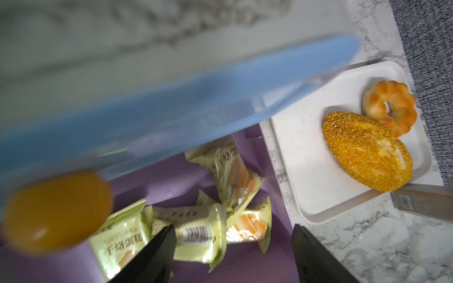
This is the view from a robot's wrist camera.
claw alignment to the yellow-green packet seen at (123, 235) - Left: 0.090m; down: 0.034m.
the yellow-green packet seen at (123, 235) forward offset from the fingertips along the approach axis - 0.023m.
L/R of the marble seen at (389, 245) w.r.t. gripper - Right.
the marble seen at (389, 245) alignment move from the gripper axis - Right: 0.286m; down: 0.193m.
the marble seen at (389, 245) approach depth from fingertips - 0.114m.
